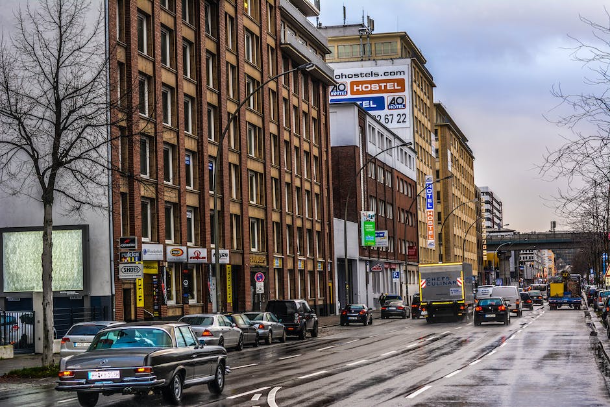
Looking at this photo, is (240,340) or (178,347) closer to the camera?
(178,347)

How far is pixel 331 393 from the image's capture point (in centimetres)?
1628

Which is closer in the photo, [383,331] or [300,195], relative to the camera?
[383,331]

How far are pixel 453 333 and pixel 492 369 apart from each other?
18.5 meters

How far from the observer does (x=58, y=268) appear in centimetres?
3638

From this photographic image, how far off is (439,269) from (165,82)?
1864cm

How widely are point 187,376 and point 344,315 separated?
36320mm

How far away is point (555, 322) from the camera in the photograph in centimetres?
4856

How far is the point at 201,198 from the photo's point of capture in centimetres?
4447

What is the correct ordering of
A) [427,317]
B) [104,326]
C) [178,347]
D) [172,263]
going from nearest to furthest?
[178,347] → [104,326] → [172,263] → [427,317]

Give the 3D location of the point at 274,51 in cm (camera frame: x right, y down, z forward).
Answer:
(-199, -981, 5691)

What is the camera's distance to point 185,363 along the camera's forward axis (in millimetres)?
15383

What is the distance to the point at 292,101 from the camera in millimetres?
60250

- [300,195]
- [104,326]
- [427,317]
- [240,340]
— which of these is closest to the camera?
[104,326]

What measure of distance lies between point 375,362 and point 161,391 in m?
10.1

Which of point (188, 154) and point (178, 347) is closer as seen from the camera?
point (178, 347)

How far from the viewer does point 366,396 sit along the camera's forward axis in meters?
15.6

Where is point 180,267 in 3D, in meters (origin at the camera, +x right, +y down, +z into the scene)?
(-5.86, 3.03, 41.53)

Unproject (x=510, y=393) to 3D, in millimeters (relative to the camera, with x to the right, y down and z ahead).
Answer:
(3706, 3419, 15891)

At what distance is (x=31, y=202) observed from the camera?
123ft

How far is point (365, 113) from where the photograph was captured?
3081 inches

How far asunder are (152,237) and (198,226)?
533 centimetres

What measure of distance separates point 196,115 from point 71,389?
3123 cm
